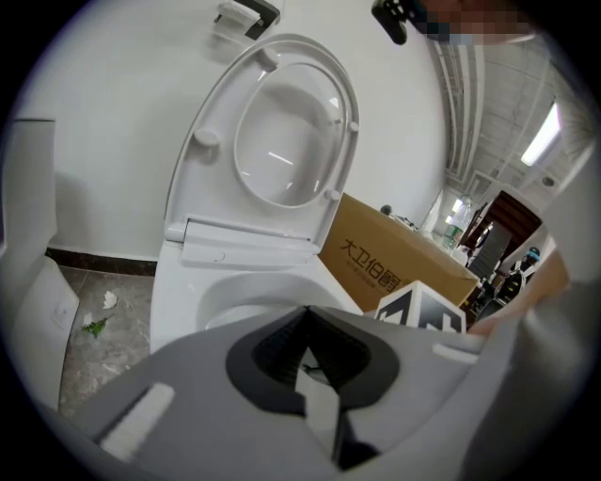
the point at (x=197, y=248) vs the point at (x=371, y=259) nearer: The point at (x=197, y=248)
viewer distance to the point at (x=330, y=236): 798 mm
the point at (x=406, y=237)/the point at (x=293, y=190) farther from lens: The point at (x=406, y=237)
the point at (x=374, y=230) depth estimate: 615 mm
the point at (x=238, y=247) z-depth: 261 mm
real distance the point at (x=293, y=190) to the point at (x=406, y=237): 498 mm
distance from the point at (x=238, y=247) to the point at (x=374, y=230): 588 mm
